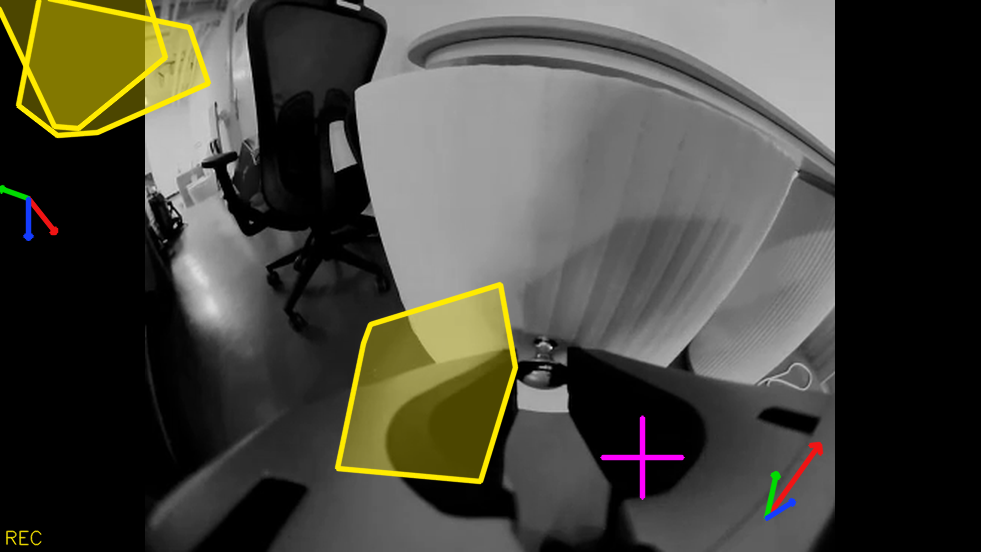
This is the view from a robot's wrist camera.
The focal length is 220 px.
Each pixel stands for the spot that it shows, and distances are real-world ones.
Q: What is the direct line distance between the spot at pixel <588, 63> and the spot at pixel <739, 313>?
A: 78.4 cm.
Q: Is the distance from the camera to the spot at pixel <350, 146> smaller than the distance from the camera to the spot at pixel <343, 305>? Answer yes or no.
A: Yes.
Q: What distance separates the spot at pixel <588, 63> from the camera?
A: 10.6 cm.
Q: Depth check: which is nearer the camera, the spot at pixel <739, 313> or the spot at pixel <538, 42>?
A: The spot at pixel <538, 42>.
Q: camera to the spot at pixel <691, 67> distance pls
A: 8.4 cm.
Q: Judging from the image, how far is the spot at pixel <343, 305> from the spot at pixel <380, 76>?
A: 90.7 cm.
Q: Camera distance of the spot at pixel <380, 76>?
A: 67.4 cm.
